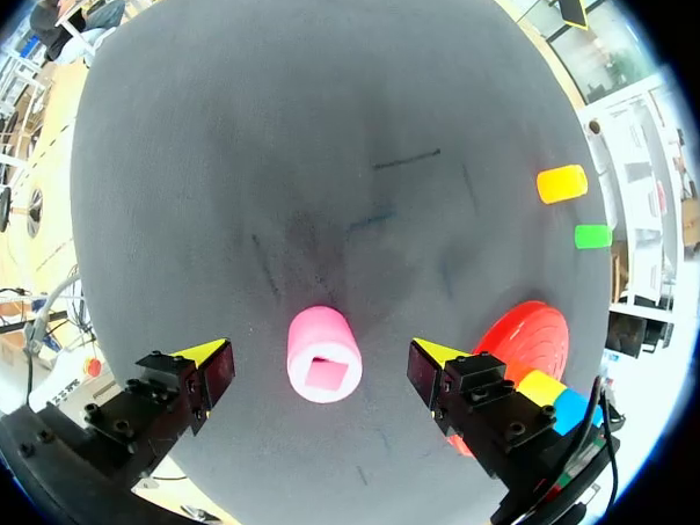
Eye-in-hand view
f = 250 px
Q1. How far into the scene is the pink cylinder near [325, 356], counting from the camera (inches)?
A1. 4.0 inches from the camera.

Q2. How far is the spot at pixel [472, 374] from where the picture was taken (inches)?
A2. 2.6 inches.

Q3. Any idea how far the spot at pixel [350, 152] is from the pink cylinder near [325, 356] (inches)?
A3. Around 4.7 inches, point to point.

Q4. Depth reading at the spot at pixel [536, 247] (inches)?
A4. 6.9 inches or so.

Q5. What distance is the spot at pixel [418, 303] from the camera at (inches)?
A5. The camera is 6.3 inches from the spot at pixel [418, 303].

Q6. So how far away from us is the spot at pixel [166, 169] in this picture (inches)?
A6. I'd say 5.0 inches.

Q7. How far are the spot at pixel [536, 247] and the spot at pixel [472, 374] from each other (inches)?
A7. Somewhere around 6.9 inches.

Q8. What's the camera's distance to the spot at pixel [350, 152] (inches)?
A8. Maybe 5.7 inches.

